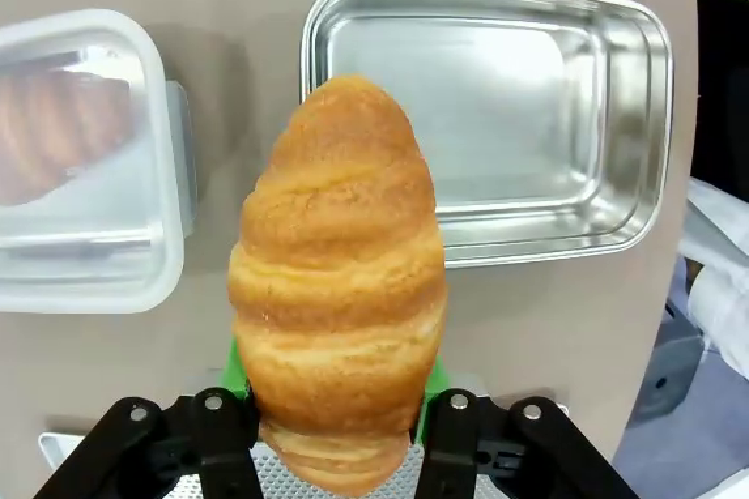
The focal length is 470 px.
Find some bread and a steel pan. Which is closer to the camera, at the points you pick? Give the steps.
Bread: at (337, 277), depth ≈ 10.0 cm
Steel pan: at (499, 106), depth ≈ 24.4 cm
Depths: 10.0 < 24.4
Closer to the camera: bread
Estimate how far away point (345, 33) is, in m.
0.23
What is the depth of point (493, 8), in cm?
21.5
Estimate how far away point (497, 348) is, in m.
0.29
